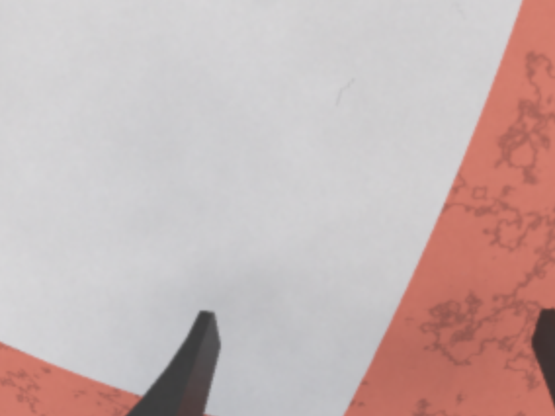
camera-to-point at (163, 137) distance: 4.9 in.
depth order the point at (112, 395) vs the point at (342, 198) - farther: The point at (112, 395).
closest between the point at (554, 301) and the point at (511, 139): The point at (511, 139).
the point at (487, 254) observed depth: 5.1 in.
estimated depth of the point at (40, 127): 5.0 in.
